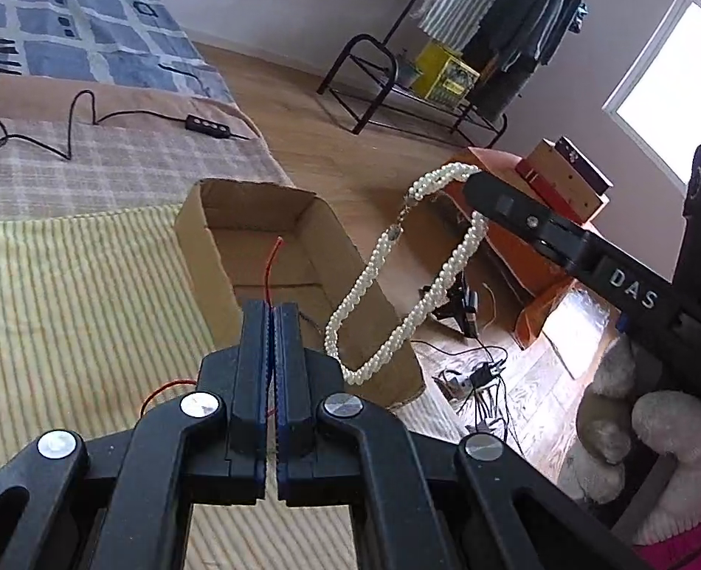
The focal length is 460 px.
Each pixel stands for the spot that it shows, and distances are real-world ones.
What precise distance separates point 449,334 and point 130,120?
3.396 feet

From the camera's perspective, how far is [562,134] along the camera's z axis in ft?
9.663

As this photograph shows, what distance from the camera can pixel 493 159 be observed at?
1.796 metres

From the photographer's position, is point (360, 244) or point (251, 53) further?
point (251, 53)

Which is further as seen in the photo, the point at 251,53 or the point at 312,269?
the point at 251,53

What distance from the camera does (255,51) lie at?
185.9 centimetres

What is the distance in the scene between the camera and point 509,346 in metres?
1.506

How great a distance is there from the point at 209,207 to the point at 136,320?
0.152 meters

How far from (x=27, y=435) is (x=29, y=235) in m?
0.180

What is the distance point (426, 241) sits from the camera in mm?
1620

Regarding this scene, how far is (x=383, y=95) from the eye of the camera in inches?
71.70

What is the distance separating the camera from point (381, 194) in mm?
1659

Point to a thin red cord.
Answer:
(266, 278)

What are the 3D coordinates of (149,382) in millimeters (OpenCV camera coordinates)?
(-149, 80, 320)

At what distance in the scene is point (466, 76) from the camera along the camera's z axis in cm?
219.9

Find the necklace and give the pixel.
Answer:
[383, 293]

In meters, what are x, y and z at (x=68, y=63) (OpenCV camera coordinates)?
(-0.417, -0.322, 0.524)

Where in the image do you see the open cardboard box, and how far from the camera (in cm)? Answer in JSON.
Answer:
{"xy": [207, 249], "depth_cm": 37.6}

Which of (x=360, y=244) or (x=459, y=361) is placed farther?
(x=360, y=244)

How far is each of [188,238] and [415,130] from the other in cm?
232.6
